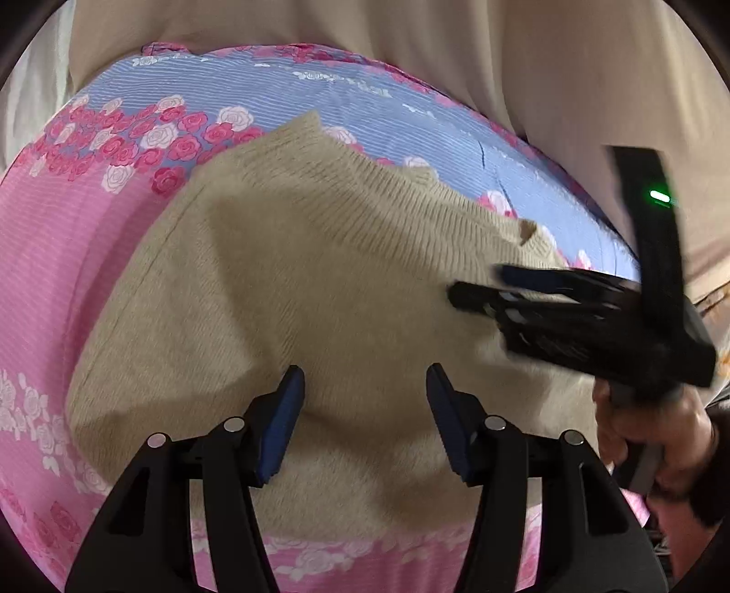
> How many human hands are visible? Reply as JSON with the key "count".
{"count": 1}
> Tell me the distance from the viewpoint to the spot at pixel x=286, y=183. Reply in plain English.
About 172 mm from the camera.
> How far away does the spot at pixel x=340, y=59 sit from the point where this was shot? Reply in plain English.
Close to 326 mm.
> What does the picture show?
A beige garment lies folded on a pink and blue floral sheet, with black gripper fingers in front and a hand holding another black device at the right.
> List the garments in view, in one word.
Sweater
> depth of the spot at pixel x=177, y=242
Reply in plain English.
Around 140 mm.
> The beige knit sweater at x=320, y=292: how much farther than the spot at pixel x=195, y=376? Reply in plain English.
Roughly 35 mm.
